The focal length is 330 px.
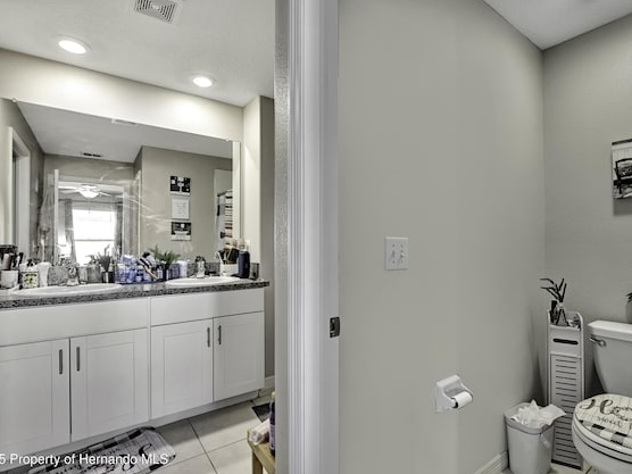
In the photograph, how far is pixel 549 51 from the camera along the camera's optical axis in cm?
208

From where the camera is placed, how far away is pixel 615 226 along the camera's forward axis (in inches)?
72.0

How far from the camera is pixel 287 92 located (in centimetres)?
97

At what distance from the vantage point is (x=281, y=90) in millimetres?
1007

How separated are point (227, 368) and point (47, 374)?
1016 mm

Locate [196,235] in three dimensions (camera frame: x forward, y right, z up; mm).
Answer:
(2816, -1011, 8)

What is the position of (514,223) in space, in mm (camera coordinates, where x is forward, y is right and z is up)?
(1837, 1144, 78)

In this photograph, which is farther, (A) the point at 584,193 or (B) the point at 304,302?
(A) the point at 584,193

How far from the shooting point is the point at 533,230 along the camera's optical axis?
1.99m

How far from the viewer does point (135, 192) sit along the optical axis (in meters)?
2.60

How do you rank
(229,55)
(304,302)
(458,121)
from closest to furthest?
(304,302) < (458,121) < (229,55)

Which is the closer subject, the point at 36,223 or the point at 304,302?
the point at 304,302

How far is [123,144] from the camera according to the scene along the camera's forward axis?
2547 mm

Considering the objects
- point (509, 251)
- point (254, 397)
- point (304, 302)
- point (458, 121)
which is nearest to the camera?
point (304, 302)

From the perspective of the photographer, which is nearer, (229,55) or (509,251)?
(509,251)

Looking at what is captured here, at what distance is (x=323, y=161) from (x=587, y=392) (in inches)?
89.2

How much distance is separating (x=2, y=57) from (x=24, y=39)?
0.26 m

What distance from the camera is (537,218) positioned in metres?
2.03

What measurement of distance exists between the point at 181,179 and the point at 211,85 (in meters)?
0.79

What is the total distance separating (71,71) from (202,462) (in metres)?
2.66

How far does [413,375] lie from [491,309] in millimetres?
684

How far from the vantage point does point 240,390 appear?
244 centimetres

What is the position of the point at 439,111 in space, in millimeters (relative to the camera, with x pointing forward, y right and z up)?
(1388, 532, 537)
